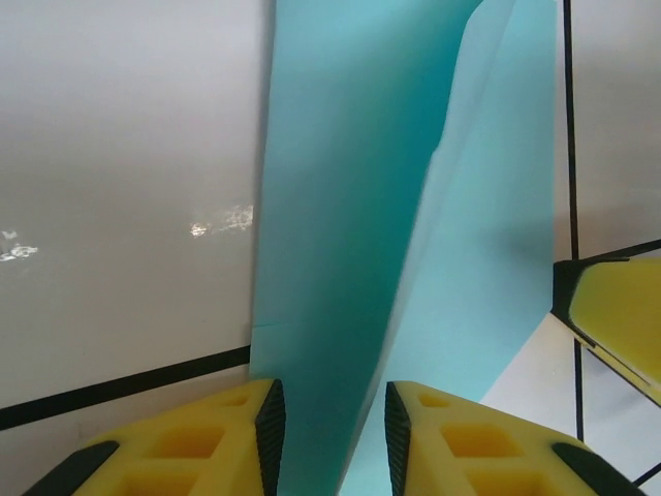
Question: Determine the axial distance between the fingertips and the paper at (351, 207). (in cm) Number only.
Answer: 2.3

